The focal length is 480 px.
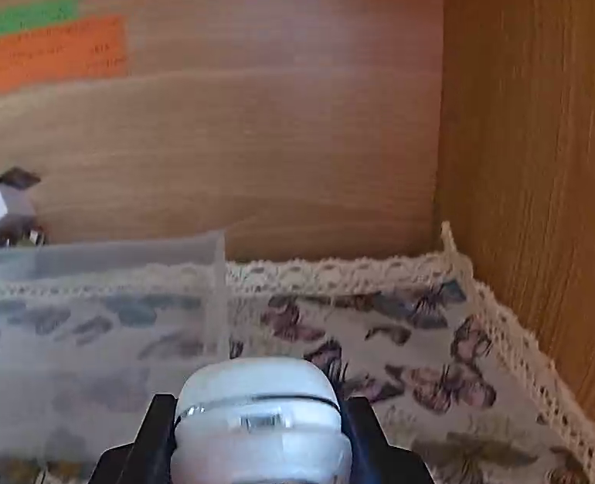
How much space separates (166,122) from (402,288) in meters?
0.28

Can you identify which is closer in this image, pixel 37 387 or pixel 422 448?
pixel 422 448

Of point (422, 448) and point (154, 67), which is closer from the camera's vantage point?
point (422, 448)

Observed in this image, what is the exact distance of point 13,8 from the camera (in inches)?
15.17

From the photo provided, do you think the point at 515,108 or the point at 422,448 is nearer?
the point at 422,448

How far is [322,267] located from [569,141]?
246mm

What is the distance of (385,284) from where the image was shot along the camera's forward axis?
0.42m

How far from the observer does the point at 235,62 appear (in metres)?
0.44

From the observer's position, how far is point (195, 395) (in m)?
0.10

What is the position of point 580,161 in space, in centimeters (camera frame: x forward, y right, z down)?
(24.6, 16.9, -5.2)

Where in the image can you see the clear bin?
(39, 324)

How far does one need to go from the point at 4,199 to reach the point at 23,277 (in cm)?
7.9

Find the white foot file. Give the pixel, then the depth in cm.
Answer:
[259,440], 9.0 cm

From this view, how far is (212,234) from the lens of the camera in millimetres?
496

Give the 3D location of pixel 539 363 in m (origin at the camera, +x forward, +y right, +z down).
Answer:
(0.280, 0.163, 0.076)

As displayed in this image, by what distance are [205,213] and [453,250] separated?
0.820 feet

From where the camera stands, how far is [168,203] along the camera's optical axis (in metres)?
0.48

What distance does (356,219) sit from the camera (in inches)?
19.88

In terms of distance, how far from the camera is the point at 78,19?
403 millimetres
